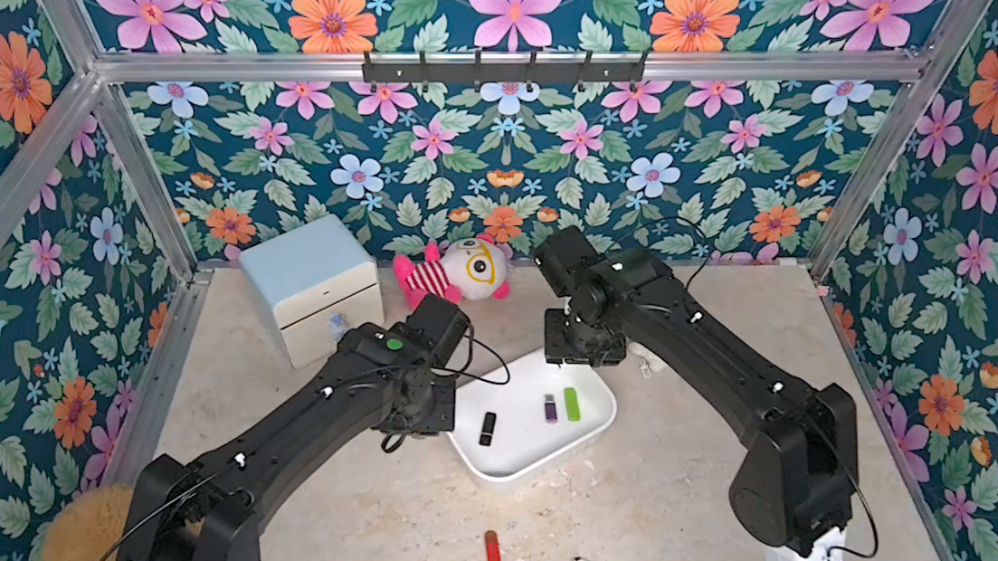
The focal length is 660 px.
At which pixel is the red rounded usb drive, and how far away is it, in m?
(491, 538), 0.901 m
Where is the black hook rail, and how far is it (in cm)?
(375, 72), 94.1 cm
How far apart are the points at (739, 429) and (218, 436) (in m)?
0.759
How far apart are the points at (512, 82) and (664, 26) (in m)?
0.225
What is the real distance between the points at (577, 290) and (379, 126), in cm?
52.5
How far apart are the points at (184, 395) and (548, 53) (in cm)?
76.5
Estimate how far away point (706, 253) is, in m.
1.261
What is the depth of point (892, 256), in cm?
106.9
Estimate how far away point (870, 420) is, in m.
1.034
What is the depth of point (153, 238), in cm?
117.7
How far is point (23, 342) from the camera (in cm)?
85.2
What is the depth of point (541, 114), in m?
1.034
